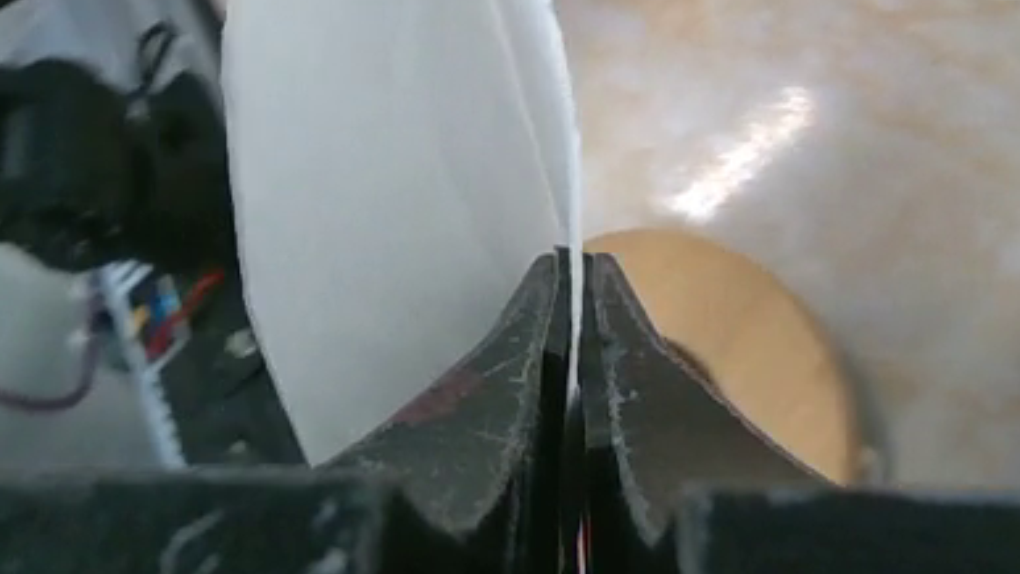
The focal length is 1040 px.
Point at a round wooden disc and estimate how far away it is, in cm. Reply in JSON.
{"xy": [718, 304], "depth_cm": 27.6}
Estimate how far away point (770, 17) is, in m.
0.456
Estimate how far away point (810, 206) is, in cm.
42.2
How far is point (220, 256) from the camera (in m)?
0.560
